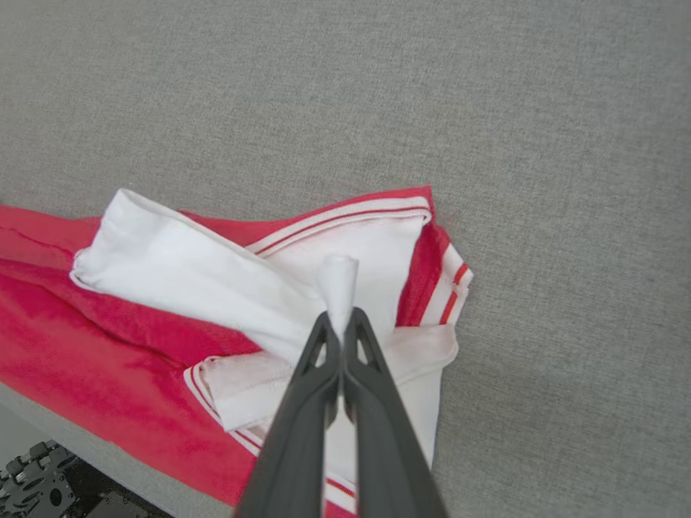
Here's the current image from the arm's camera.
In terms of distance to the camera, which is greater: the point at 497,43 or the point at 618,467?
the point at 497,43
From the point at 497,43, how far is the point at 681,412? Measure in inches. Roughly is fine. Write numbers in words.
eight inches
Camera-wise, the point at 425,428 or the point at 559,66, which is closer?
the point at 425,428
